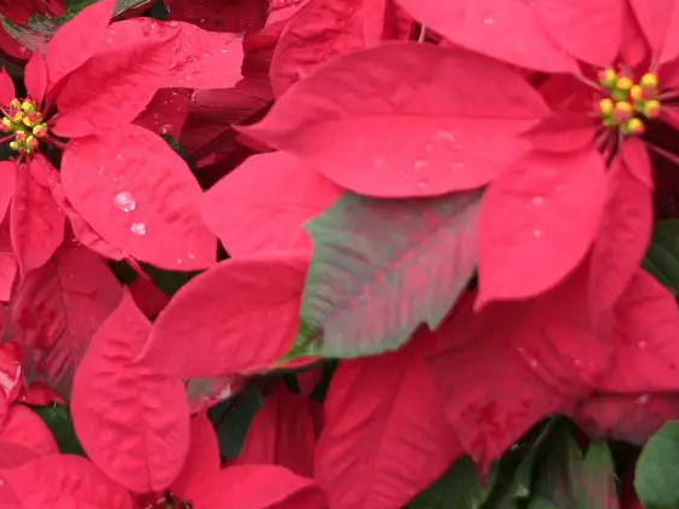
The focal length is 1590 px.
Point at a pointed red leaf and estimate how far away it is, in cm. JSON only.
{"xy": [405, 119], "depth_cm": 56.0}
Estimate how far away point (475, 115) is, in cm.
55.6
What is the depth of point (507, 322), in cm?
58.2
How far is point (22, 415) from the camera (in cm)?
65.1
